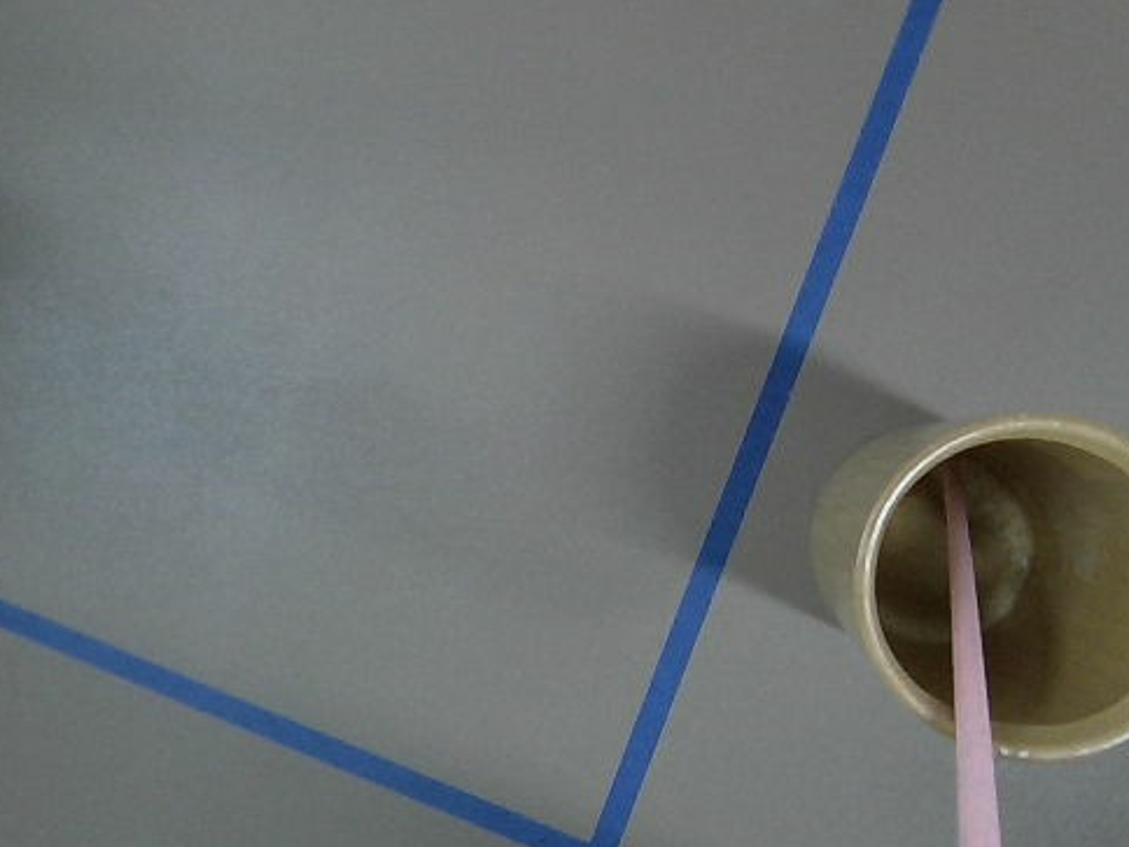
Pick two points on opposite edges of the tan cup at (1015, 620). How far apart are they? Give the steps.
Actual span ≈ 7.9 cm
Opposite edges: (1015, 416), (1015, 754)
Span in the image = 754 − 416 = 338 px
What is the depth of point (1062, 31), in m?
0.366
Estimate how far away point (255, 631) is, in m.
0.400
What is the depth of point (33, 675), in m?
0.409
